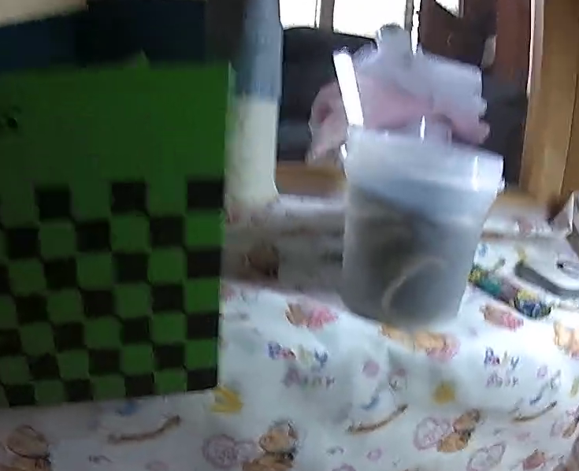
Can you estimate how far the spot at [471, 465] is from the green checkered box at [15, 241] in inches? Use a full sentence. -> The direct distance between the green checkered box at [15, 241] and the spot at [471, 465] works out to 12.7 in.
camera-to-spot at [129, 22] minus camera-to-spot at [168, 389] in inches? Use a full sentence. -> The front-to-back separation from the spot at [168, 389] back to the spot at [129, 22] is 2.2 in.
